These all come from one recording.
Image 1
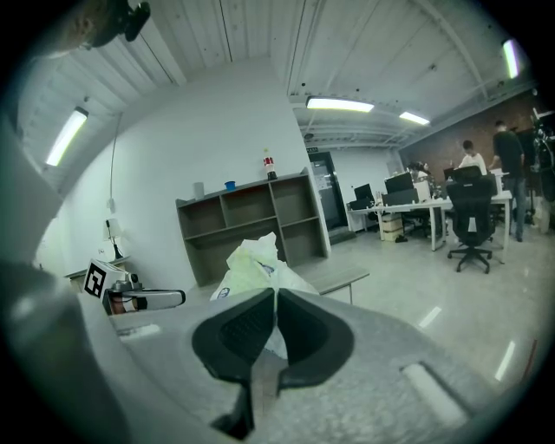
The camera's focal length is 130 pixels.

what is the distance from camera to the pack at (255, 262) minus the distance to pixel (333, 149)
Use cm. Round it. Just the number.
-353
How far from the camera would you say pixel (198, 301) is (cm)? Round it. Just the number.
56
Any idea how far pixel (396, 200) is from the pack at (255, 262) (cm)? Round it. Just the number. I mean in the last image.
288
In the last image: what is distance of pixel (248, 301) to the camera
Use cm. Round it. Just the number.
8
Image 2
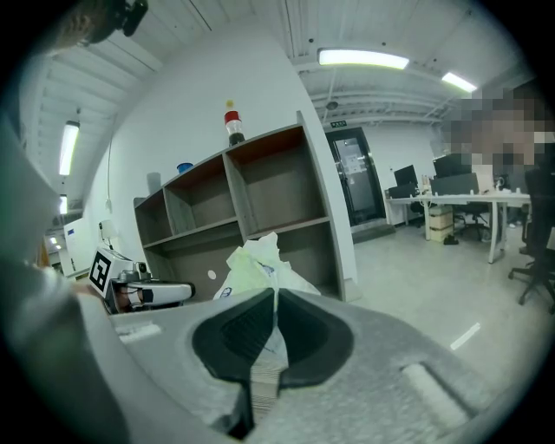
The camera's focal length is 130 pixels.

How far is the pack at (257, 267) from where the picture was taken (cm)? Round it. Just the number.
12
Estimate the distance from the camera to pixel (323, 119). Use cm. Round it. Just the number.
238
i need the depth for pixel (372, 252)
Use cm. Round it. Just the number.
198
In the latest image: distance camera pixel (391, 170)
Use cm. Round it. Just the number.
256
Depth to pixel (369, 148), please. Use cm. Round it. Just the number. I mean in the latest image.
263
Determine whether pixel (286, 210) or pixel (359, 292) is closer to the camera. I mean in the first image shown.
pixel (286, 210)
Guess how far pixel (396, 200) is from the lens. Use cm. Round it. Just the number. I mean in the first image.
194
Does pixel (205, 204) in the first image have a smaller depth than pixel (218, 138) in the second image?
Nope
